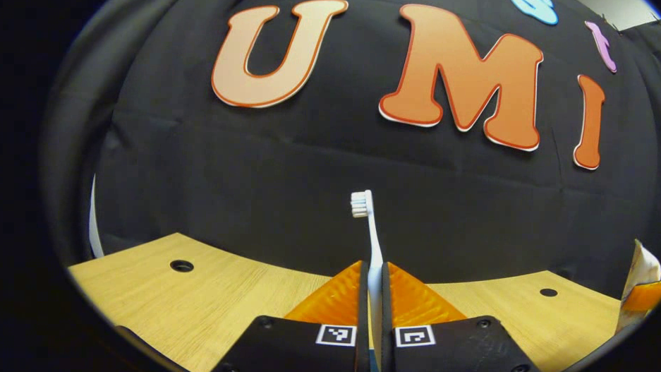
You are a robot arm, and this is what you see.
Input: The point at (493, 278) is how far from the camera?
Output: 0.435 metres
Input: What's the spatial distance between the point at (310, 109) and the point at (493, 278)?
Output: 0.642 metres
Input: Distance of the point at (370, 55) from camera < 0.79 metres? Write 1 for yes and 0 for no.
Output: 1
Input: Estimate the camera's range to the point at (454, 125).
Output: 0.377 metres
